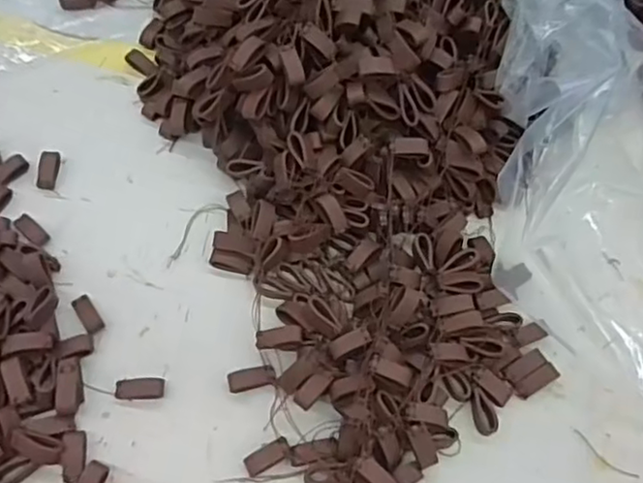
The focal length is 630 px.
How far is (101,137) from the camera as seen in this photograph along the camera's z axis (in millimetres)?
392

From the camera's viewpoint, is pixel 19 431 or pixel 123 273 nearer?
pixel 19 431

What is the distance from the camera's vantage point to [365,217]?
352mm

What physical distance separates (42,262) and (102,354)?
0.059m

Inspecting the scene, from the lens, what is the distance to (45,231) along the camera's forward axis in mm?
356

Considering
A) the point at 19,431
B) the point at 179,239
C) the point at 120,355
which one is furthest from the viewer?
the point at 179,239

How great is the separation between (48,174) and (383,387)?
0.231m

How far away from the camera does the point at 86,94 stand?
16.01 inches

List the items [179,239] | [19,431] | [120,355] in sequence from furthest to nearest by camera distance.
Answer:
[179,239], [120,355], [19,431]

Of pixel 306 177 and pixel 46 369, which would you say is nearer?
pixel 46 369

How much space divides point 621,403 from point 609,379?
13 mm

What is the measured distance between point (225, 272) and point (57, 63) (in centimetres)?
19.1

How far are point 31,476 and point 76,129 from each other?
205 millimetres

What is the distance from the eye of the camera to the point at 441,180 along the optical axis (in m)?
0.365

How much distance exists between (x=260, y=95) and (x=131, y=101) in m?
0.101

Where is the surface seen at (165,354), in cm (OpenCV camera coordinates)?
(-8.2, 5.9, 33.2)

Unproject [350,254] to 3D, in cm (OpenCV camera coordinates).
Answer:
(1.6, 0.7, 35.2)

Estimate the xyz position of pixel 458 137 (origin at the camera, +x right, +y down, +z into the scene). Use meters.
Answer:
(0.079, -0.060, 0.366)

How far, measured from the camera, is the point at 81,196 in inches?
14.67

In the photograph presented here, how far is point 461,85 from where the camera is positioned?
14.77 inches

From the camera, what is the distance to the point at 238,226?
0.360 metres

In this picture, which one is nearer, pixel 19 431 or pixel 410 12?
pixel 19 431

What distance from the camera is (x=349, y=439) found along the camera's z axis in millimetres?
303
